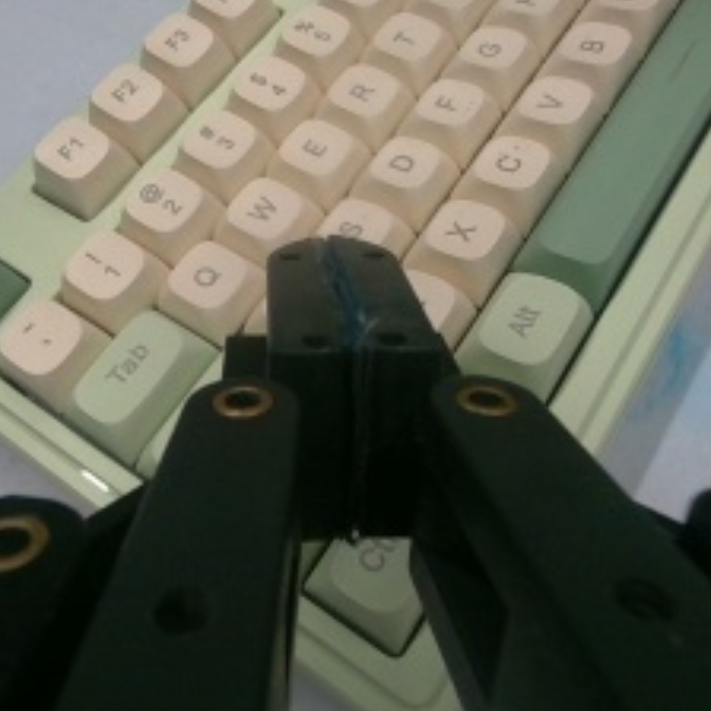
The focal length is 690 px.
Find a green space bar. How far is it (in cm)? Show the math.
Location: (595, 223)
Opposite edges: (622, 95), (696, 139)
Apparent size = sqrt((696 - 622)^2 + (139 - 95)^2) = 86 px
Physical size: about 1.7 cm
Distance = focal length * physical size / apparent size = 690 * 1.7 / 86 = 13.6 cm
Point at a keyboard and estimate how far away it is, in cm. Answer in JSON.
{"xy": [496, 115], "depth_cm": 14.8}
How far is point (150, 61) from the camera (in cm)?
16.2
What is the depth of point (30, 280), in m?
0.149
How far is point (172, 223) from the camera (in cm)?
14.1
